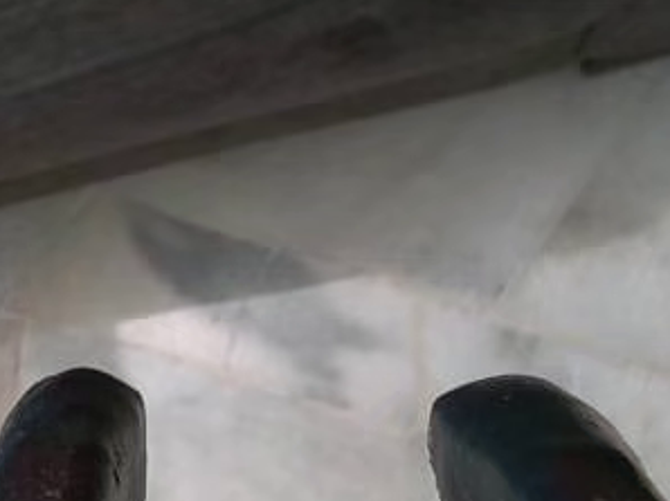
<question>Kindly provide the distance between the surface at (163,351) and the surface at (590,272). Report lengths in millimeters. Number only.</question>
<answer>331</answer>
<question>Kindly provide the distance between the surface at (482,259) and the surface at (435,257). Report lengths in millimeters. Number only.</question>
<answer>35</answer>
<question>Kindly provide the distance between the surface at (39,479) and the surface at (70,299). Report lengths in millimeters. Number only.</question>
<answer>711</answer>
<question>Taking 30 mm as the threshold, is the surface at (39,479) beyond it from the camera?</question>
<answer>yes</answer>
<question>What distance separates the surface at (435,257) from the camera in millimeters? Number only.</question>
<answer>707</answer>
